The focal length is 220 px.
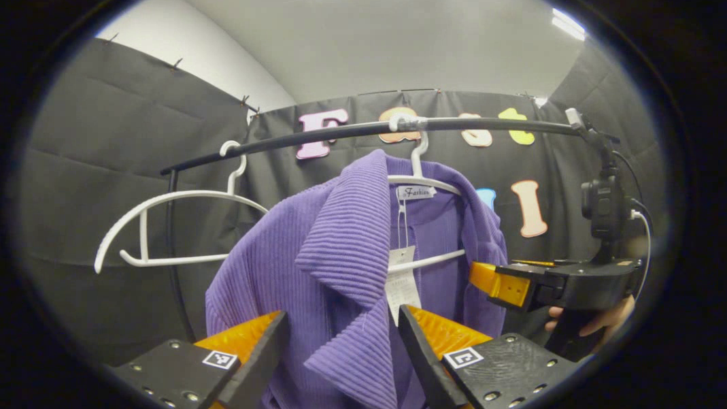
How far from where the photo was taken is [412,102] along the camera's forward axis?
1070 millimetres

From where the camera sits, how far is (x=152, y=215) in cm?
53.8

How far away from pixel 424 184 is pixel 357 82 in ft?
8.952

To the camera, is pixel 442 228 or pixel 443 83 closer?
pixel 442 228

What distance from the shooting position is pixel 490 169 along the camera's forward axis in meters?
0.939

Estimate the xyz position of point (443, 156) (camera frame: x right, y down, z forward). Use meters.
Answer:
(0.389, -0.254, 0.972)

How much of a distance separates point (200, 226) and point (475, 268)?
1013mm

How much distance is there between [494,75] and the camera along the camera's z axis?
1852 mm

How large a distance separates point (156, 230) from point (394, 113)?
50.59 inches

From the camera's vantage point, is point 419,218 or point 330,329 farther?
point 419,218

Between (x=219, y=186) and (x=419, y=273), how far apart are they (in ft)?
3.415

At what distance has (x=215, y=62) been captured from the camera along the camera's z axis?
111.8cm

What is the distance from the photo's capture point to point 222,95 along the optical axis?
943 millimetres

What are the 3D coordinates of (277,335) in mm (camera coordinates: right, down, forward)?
(-51, 95, 106)

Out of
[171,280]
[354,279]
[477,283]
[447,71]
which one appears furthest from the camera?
[447,71]

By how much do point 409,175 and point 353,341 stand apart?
0.205m

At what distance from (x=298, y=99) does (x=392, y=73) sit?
1.353 meters

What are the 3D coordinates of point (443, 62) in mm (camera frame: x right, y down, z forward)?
(976, -1798, 1858)

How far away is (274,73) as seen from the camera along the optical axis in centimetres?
205.2

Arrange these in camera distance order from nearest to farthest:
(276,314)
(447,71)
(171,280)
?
(276,314), (171,280), (447,71)

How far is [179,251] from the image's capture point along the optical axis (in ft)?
2.090

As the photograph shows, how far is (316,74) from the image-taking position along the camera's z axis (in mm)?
2170

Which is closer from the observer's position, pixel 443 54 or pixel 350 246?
pixel 350 246
